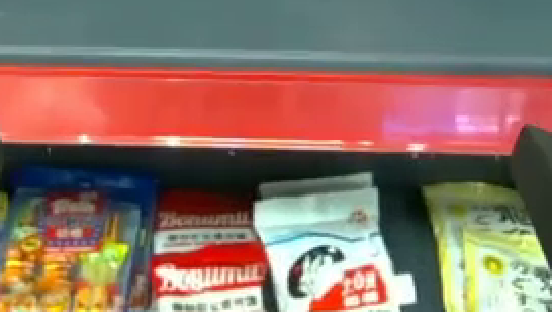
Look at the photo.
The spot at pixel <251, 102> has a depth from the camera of 0.338 meters.
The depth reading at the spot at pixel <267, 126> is 0.343 meters.
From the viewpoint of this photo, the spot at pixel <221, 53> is 0.344 meters away.
